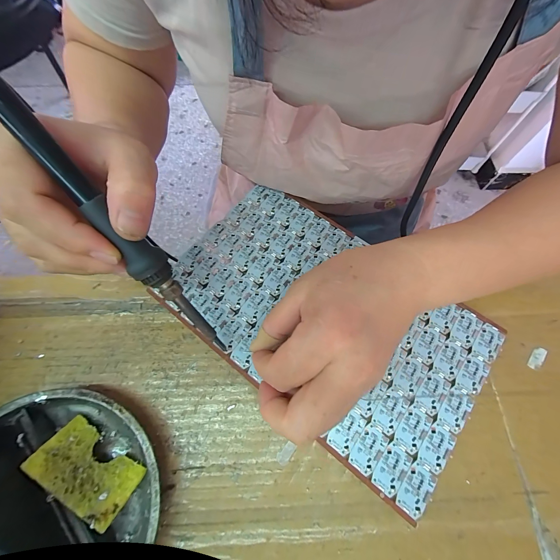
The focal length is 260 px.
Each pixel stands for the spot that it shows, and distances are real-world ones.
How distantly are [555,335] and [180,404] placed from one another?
0.308 meters

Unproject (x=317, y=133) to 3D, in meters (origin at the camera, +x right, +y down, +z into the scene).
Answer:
(0.027, -0.107, 0.191)

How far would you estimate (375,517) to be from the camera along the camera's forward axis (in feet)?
0.561

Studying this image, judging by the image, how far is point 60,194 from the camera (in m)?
0.130

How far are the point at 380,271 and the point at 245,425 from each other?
143mm

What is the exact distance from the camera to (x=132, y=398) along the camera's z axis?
7.70 inches

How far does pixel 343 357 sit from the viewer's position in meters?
0.126

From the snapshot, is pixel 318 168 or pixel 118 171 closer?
pixel 118 171

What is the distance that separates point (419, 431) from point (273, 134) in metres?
0.241

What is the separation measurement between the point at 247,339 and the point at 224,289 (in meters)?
0.047

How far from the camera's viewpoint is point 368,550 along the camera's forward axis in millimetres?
165

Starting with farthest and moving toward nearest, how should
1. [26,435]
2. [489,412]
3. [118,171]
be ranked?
[489,412]
[26,435]
[118,171]

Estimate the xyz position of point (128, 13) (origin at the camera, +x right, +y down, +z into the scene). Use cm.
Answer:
(-11.9, -21.1, 20.7)

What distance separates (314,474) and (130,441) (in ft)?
0.423

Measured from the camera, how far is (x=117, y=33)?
22.8 cm

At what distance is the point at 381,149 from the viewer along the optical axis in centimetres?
17.4

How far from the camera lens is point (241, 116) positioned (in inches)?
8.07

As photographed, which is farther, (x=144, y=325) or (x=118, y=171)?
(x=144, y=325)

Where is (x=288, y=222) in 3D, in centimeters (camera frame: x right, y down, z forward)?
(0.8, -5.4, 24.9)

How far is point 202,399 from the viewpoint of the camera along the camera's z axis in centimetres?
19.6

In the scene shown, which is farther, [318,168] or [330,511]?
[318,168]

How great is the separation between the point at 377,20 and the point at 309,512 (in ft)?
1.003

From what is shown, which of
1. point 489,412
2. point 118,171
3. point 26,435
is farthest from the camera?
point 489,412
